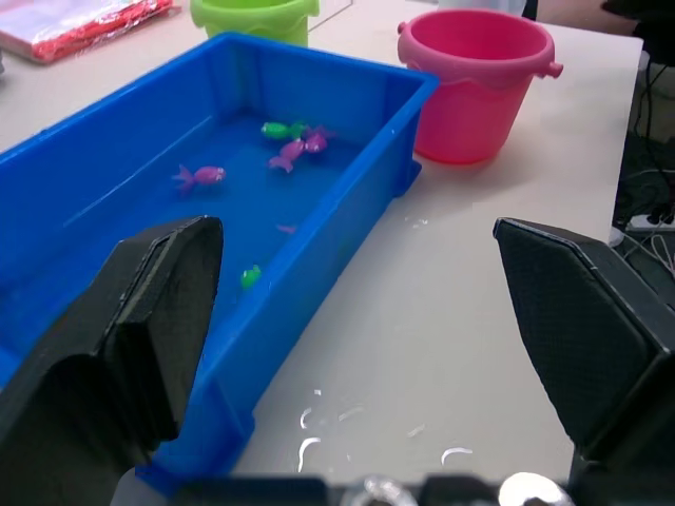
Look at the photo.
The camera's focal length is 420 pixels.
The estimated depth of the spot at pixel [299, 394] from the camera is 217 millimeters.
Along the camera's viewing axis, the spot at pixel [462, 203] is 321 millimeters out.
Depth-wise, of the spot at pixel [76, 121] and the spot at pixel [145, 234], the nearer is the spot at pixel [145, 234].
Between the spot at pixel [76, 121] and the spot at pixel [361, 330], the distance is 214 millimeters.
